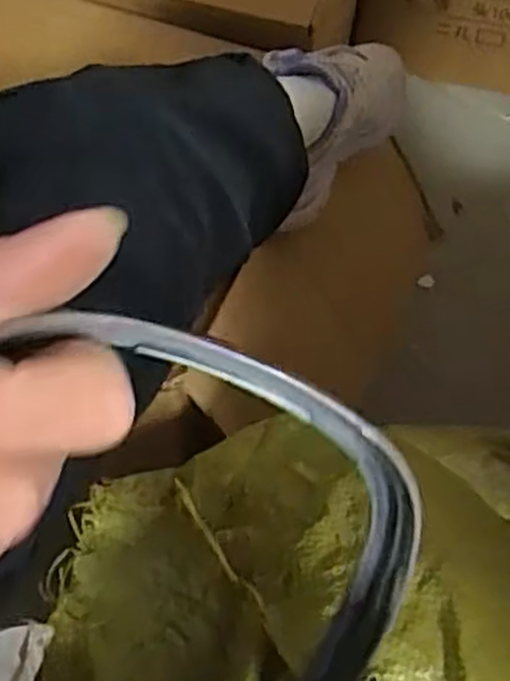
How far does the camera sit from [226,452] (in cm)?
60.3

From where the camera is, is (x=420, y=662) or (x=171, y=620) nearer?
(x=420, y=662)

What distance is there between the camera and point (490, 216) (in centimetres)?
121.2

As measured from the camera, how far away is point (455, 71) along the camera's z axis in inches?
54.39

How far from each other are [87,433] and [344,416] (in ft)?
0.20

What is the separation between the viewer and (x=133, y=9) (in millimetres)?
886

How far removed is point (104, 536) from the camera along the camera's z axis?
0.70m

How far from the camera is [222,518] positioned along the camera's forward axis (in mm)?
556

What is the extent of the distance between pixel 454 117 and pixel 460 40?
15.7 centimetres

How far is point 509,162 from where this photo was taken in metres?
1.46

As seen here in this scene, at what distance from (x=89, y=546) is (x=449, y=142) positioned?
1077 millimetres

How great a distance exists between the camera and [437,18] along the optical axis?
1.30 m

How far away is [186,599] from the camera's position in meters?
0.66

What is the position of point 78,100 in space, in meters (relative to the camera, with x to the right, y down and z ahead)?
(-0.078, -0.106, 0.347)

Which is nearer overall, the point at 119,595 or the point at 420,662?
the point at 420,662

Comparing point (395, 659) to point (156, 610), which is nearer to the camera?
point (395, 659)

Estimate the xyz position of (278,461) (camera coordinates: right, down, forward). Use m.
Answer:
(0.017, 0.080, 0.562)

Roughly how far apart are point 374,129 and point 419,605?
0.50 metres

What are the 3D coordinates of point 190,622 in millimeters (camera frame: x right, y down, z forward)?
(-48, 211, 647)

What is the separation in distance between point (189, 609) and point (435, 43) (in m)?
1.07

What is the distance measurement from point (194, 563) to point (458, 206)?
781 millimetres
